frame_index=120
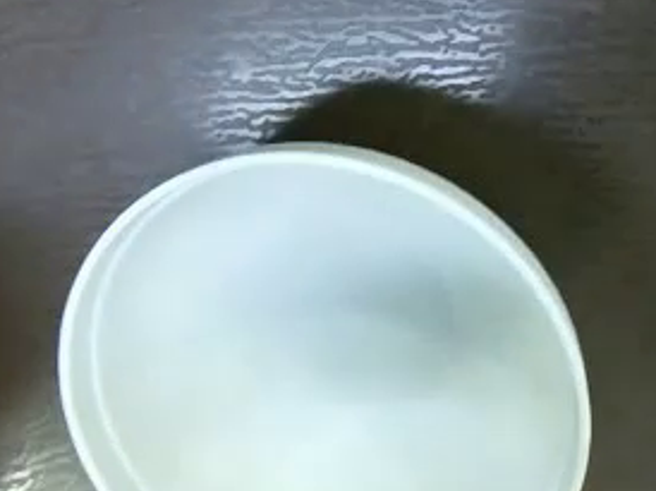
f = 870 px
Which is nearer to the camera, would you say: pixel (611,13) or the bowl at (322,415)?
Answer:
Of pixel (611,13) and the bowl at (322,415), the shallower in depth is pixel (611,13).
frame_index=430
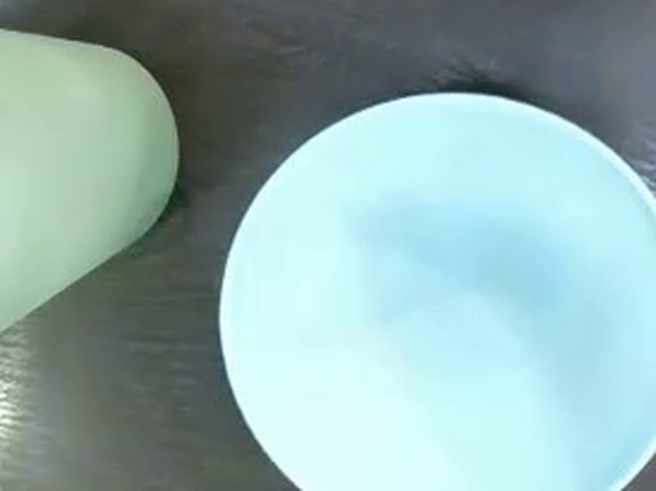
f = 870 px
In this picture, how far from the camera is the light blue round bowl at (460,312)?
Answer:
In this image, the depth of the light blue round bowl at (460,312) is roughly 210 mm.
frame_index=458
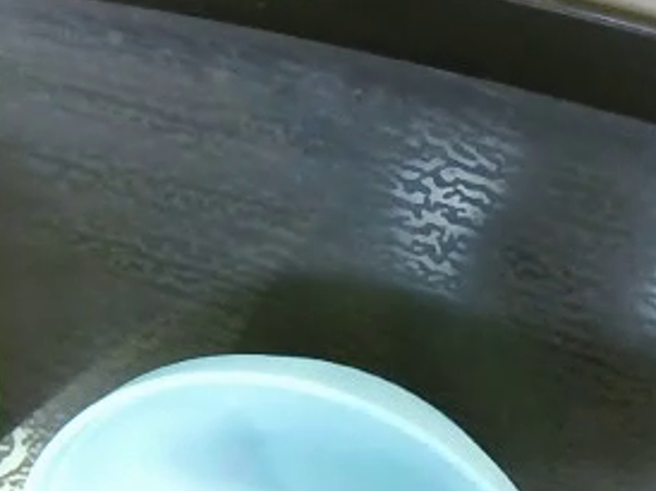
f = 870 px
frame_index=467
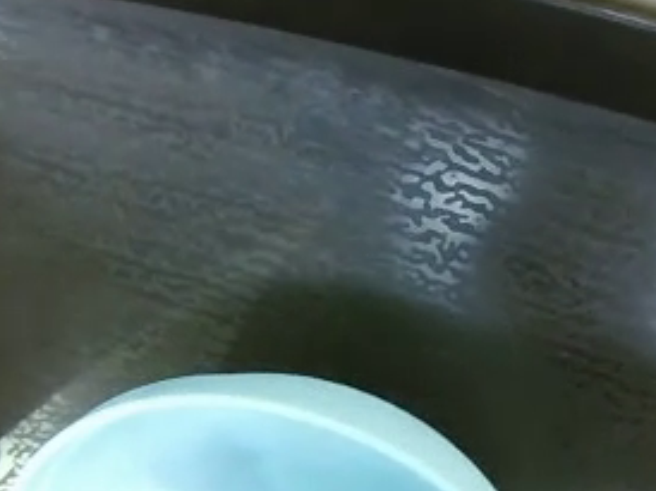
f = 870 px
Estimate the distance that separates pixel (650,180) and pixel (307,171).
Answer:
The distance of pixel (650,180) from pixel (307,171) is about 69 mm.
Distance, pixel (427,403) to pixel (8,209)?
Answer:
The segment joining pixel (427,403) and pixel (8,209) has a length of 108 mm.
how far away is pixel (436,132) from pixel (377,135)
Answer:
Taking depth into account, pixel (377,135) and pixel (436,132) are 12 mm apart.
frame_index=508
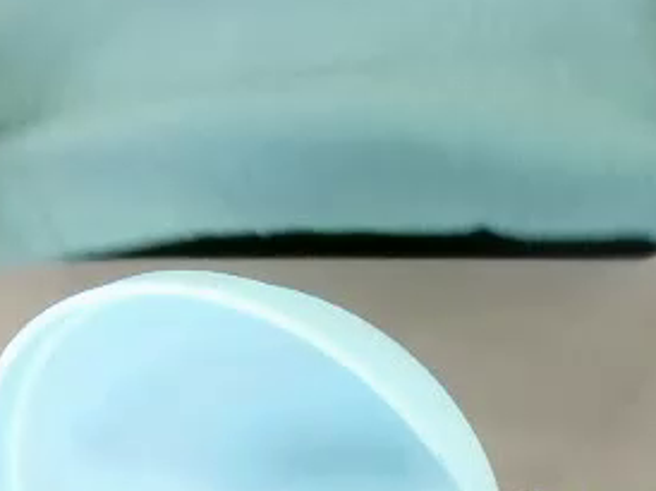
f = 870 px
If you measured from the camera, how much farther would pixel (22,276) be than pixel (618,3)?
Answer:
In this image, pixel (22,276) is behind pixel (618,3) by roughly 187 mm.
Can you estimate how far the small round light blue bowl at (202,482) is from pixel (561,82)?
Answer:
Measured in 3D, the distance from pixel (561,82) to the small round light blue bowl at (202,482) is 256 mm.
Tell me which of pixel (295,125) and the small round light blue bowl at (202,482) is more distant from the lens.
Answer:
Of pixel (295,125) and the small round light blue bowl at (202,482), the one with the larger depth is pixel (295,125).
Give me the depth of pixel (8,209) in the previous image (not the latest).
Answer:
Pixel (8,209) in the previous image (not the latest) lies at roughly 200 mm from the camera.
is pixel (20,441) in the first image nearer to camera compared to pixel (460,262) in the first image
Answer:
No.
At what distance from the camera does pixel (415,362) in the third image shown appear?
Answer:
Pixel (415,362) in the third image shown lies at roughly 193 mm from the camera.
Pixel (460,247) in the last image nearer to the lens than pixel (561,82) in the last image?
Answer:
No.
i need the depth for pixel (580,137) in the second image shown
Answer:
From where the picture was taken, pixel (580,137) in the second image shown is about 186 mm away.
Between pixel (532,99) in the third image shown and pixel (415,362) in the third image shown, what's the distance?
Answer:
A straight line from pixel (532,99) in the third image shown to pixel (415,362) in the third image shown would be 64 mm long.
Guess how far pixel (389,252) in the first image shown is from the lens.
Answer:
The distance between the camera and pixel (389,252) in the first image shown comes out to 212 mm.
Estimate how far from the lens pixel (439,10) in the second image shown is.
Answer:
From the lens, pixel (439,10) in the second image shown is about 240 mm away.
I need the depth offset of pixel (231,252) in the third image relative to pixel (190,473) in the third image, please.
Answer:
The offset in depth of pixel (231,252) in the third image relative to pixel (190,473) in the third image is 39 mm.
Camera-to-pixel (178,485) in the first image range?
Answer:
Pixel (178,485) in the first image lies at roughly 213 mm from the camera.
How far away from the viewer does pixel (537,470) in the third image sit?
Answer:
Pixel (537,470) in the third image has a depth from the camera of 192 mm.
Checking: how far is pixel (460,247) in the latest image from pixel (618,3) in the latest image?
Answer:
The direct distance between pixel (460,247) in the latest image and pixel (618,3) in the latest image works out to 164 mm.
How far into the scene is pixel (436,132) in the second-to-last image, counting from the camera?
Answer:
The distance between the camera and pixel (436,132) in the second-to-last image comes out to 171 mm.
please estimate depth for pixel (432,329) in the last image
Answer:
The depth of pixel (432,329) in the last image is 496 mm.
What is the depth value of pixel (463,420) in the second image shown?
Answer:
Pixel (463,420) in the second image shown is at a depth of 208 mm.
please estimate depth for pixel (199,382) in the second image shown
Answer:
The z-distance from the camera to pixel (199,382) in the second image shown is 277 mm.
